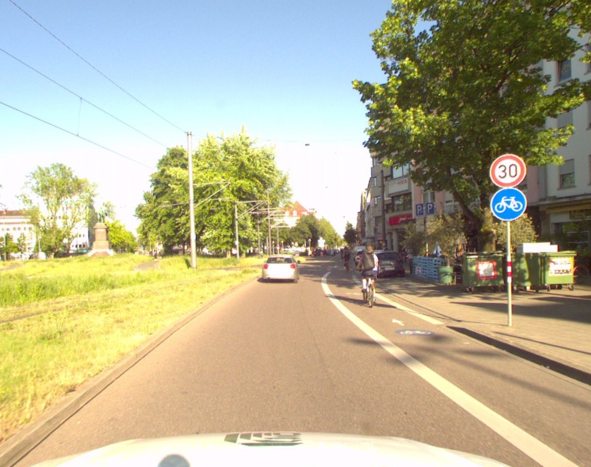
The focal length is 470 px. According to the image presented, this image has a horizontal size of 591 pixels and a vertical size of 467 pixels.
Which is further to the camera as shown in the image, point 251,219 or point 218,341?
point 251,219

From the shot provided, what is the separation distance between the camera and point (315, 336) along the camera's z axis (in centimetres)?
854

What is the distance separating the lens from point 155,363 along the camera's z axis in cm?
637

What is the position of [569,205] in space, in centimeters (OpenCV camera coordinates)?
(1491, -146, 2741)

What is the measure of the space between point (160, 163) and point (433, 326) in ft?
203

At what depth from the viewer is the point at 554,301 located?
12955 millimetres

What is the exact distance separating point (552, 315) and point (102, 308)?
1104 cm

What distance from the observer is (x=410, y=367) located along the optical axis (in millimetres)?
6338

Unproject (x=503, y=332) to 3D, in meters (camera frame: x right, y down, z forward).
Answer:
(3.59, 1.72, 8.50)

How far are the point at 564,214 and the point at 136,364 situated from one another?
2803cm

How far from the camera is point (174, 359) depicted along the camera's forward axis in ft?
21.6

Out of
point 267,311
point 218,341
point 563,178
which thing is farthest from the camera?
point 563,178

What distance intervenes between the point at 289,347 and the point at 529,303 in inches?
327

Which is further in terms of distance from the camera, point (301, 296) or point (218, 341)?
point (301, 296)

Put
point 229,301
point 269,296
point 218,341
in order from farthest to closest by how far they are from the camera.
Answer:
point 269,296
point 229,301
point 218,341

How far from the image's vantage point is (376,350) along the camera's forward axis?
24.0ft

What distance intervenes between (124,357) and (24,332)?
3652 mm

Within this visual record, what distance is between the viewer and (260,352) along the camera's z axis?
7143 mm

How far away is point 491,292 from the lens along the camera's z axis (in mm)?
16029

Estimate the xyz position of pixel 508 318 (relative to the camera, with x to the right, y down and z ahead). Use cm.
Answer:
(450, 181, 1044)

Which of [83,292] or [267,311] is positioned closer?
[267,311]

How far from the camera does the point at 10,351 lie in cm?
636

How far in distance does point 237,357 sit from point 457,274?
13228 mm
